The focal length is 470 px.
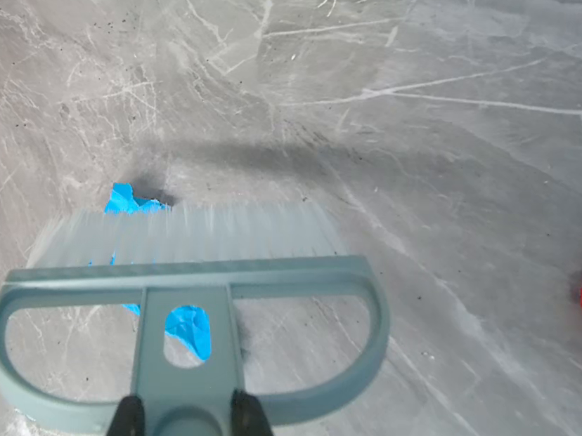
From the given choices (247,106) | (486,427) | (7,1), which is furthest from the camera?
(7,1)

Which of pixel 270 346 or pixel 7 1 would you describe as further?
pixel 7 1

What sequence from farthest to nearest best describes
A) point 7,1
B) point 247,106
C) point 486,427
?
point 7,1 → point 247,106 → point 486,427

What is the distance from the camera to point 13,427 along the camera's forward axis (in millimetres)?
239

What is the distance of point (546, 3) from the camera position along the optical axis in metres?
0.24

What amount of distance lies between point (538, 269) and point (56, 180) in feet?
0.79

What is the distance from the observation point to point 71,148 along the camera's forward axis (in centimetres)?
25.5

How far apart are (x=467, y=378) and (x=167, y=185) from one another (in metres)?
0.16

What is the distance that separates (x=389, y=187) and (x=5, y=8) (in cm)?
26.3

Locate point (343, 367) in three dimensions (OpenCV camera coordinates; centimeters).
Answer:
(2.0, 6.0, 23.1)

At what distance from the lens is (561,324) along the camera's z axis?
227 millimetres

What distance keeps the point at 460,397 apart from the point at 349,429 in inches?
1.84

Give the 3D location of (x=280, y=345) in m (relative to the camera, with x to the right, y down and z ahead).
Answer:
(-0.008, 0.054, 0.234)

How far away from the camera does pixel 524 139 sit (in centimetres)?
23.6

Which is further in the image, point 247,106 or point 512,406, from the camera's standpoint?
point 247,106

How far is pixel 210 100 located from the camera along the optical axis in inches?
9.89

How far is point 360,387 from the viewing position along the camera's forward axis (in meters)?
0.12

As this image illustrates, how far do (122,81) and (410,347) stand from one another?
195 millimetres

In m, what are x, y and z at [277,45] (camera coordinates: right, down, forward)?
(-0.008, -0.088, 0.252)

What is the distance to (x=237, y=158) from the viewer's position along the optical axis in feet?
0.81

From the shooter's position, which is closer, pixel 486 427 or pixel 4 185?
pixel 486 427

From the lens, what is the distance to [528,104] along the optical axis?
0.780ft

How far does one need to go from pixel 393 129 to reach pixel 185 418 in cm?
18.3
